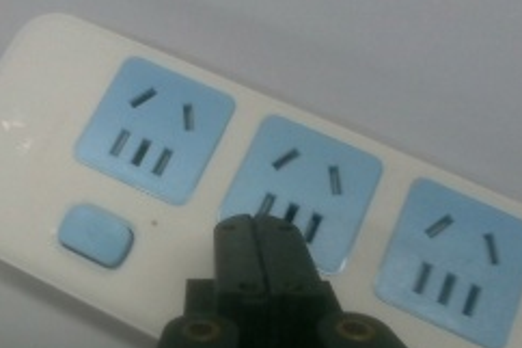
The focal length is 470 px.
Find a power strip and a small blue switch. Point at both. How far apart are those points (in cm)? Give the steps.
Power strip: at (115, 148), depth ≈ 12.3 cm
Small blue switch: at (95, 232), depth ≈ 11.7 cm
Gap across the image ≈ 2.2 cm
Depth gap = 12.3 − 11.7 = 0.6 cm
Straight-line distance = √(gap across the image² + depth gap²) = √(2.2² + 0.6²) = 2.3 cm
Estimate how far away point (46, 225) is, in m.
0.12
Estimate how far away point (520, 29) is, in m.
0.16
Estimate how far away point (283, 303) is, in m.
0.07
